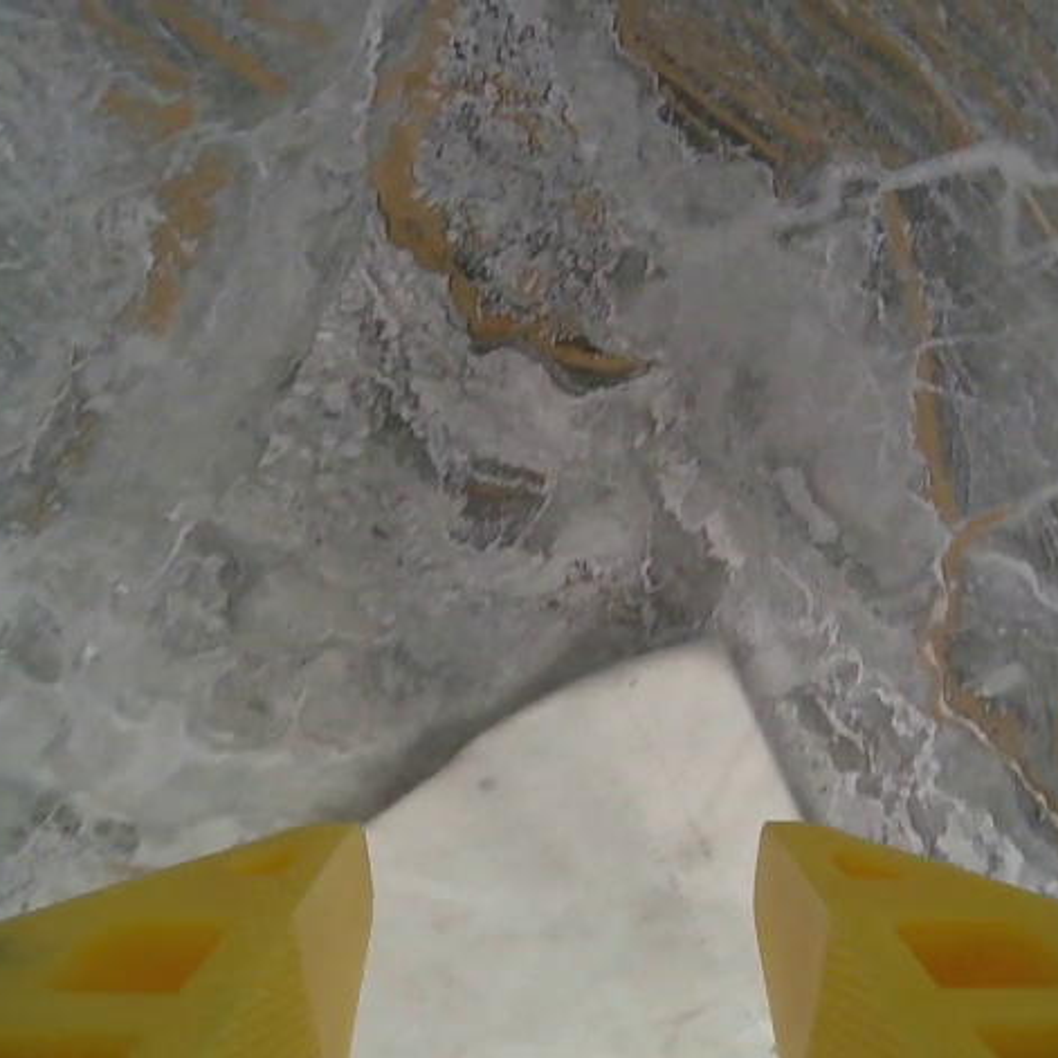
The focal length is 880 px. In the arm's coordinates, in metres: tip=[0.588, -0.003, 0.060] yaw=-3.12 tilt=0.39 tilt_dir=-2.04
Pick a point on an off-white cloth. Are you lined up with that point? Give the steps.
Off-white cloth: at (567, 874)
Going straight down, the gripper lands at: (518, 764)
Gap right in the image: about 0.007 m
Gap up in the image: about -0.017 m
Image right, in the arm's axes = (cos(yaw), sin(yaw)) = (cos(-3.12), sin(-3.12)) = (-1.000, -0.022)
Image up, in the arm's axes = (-sin(yaw), cos(yaw)) = (0.022, -1.000)
Move = gap right * image right + gap up * image up = 0.007 * (-1.000, -0.022) + (-0.017) * (0.022, -1.000) = (-0.007, 0.017) m
Goal = tip + move = (0.588, -0.003) + (-0.007, 0.017) = (0.581, 0.014) m
Length of the move = sqrt((-0.007)^2 + 0.017^2) = 0.018 m
Lined up (within 0.02 m)? 0.018 < 0.02, so yes
